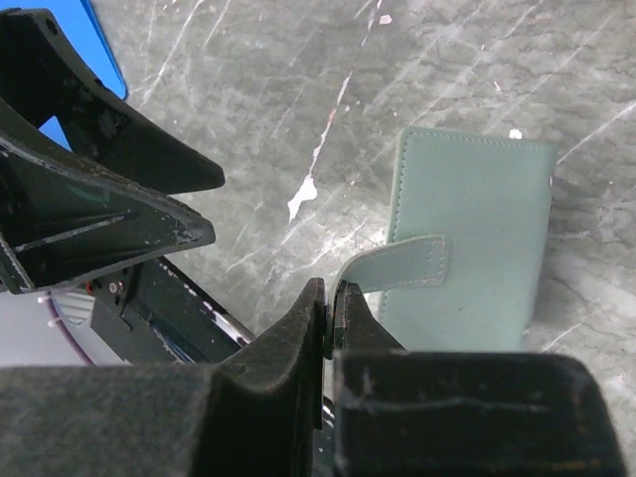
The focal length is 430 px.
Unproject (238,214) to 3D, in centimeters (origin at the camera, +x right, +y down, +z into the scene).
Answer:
(-6.4, -2.0, 35.8)

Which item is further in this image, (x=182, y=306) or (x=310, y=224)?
(x=182, y=306)

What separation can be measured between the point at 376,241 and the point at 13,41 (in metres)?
0.220

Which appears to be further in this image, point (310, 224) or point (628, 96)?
point (310, 224)

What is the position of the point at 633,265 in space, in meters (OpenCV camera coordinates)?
(0.163, 0.014, 0.208)

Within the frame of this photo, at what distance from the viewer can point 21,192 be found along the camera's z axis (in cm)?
18.6

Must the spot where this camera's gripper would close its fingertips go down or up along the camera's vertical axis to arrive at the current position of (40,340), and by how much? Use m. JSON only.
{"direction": "down", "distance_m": 0.109}

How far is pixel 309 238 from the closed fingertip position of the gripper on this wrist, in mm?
173

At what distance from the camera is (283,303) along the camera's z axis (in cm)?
34.1

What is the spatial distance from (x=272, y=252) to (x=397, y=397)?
1.028 ft

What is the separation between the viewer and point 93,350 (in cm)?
49.4

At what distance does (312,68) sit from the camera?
30.5cm

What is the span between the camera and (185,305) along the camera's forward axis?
404 mm

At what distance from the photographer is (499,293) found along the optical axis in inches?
7.61

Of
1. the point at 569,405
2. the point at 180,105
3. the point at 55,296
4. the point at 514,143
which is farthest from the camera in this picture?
the point at 55,296

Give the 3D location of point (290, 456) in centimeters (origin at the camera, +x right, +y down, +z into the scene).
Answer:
(-0.4, 3.1, 6.2)

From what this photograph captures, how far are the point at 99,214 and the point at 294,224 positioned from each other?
0.153 metres

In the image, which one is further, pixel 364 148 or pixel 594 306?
pixel 364 148

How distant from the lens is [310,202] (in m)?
0.317

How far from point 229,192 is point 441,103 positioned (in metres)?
0.187

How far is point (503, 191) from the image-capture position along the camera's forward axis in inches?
7.30

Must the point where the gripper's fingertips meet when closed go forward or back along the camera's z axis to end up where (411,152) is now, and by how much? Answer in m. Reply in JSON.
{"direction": "forward", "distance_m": 0.033}

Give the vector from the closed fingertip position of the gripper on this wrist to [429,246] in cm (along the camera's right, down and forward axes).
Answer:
(4.2, -1.4, 3.4)

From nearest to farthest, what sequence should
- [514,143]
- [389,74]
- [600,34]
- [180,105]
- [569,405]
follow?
1. [569,405]
2. [514,143]
3. [600,34]
4. [389,74]
5. [180,105]

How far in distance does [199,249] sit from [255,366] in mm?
324

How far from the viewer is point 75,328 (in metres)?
0.510

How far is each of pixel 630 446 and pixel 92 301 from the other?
1.608 ft
